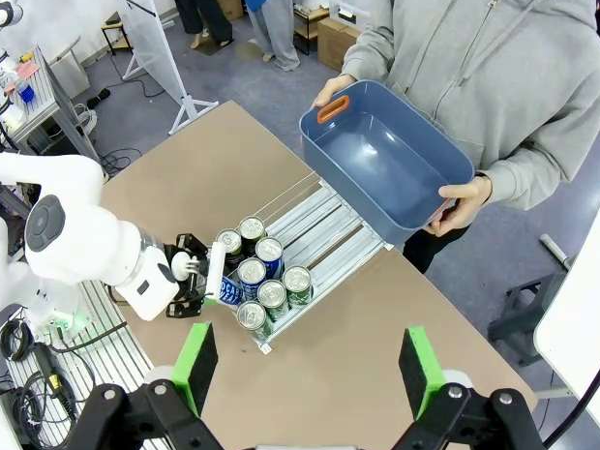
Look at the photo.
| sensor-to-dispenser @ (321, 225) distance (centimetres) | 81.4 |
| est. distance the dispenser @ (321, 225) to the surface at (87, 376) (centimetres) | 77.2 |
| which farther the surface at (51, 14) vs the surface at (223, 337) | surface at (51, 14) |
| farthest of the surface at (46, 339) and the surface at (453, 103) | surface at (46, 339) |
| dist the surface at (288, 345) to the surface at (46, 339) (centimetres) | 71.4 |
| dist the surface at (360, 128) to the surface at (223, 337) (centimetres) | 52.7 |
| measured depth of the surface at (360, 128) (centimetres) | 69.0 |
